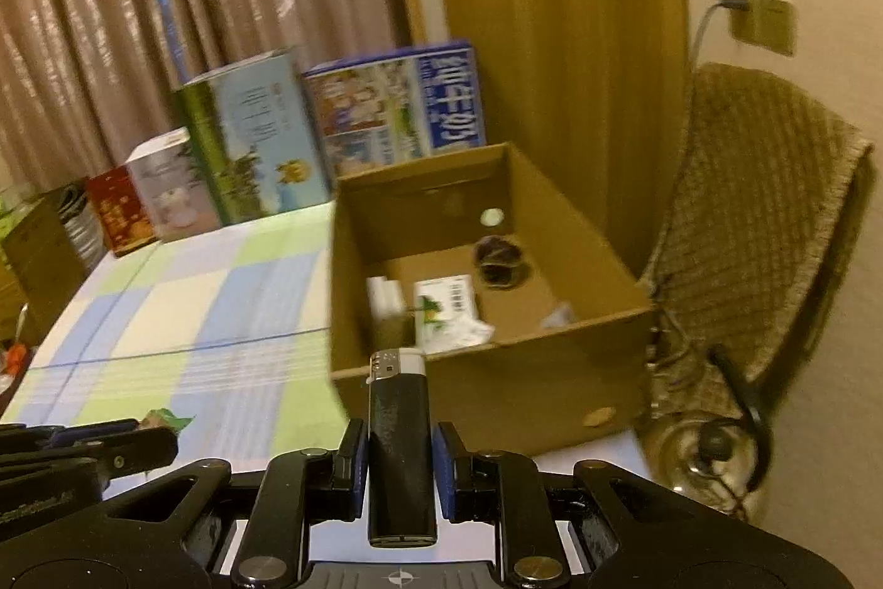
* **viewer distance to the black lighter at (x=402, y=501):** 4.4 inches
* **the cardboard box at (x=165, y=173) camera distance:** 28.9 inches
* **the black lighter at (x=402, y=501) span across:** 0.6 inches
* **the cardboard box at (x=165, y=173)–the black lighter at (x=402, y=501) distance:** 31.8 inches
